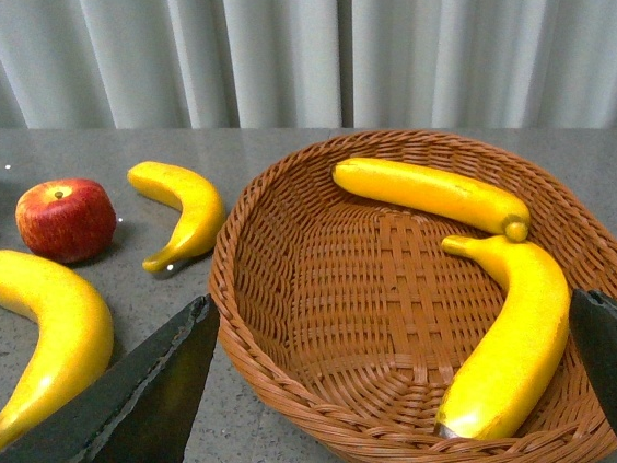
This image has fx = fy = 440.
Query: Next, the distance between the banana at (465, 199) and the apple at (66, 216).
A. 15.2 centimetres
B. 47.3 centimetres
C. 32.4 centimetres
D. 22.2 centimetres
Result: C. 32.4 centimetres
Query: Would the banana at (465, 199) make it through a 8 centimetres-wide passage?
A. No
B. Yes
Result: B. Yes
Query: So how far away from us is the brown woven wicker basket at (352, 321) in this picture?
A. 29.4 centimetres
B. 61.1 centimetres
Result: A. 29.4 centimetres
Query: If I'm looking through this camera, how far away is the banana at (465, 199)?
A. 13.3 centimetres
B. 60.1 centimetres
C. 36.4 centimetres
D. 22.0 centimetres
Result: C. 36.4 centimetres
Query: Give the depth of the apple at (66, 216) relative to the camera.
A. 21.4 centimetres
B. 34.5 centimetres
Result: B. 34.5 centimetres
